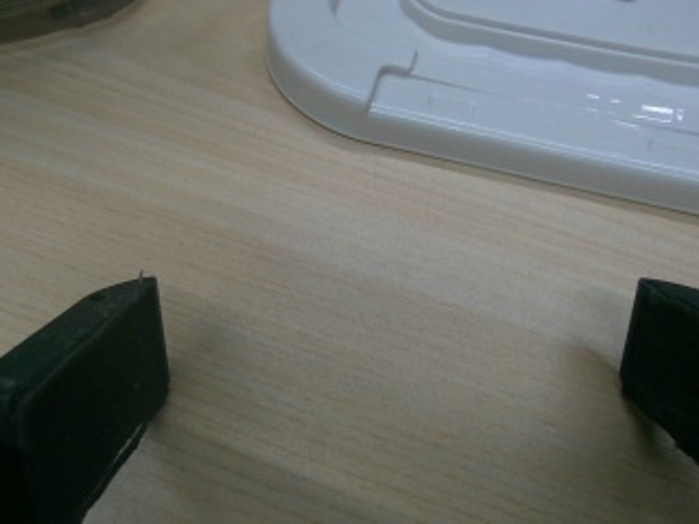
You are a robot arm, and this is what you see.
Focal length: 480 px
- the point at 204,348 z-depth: 10.0 cm
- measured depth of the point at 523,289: 10.6 cm
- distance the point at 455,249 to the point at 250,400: 5.6 cm
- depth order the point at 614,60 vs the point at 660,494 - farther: The point at 614,60
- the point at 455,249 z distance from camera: 11.1 cm
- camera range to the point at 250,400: 9.5 cm
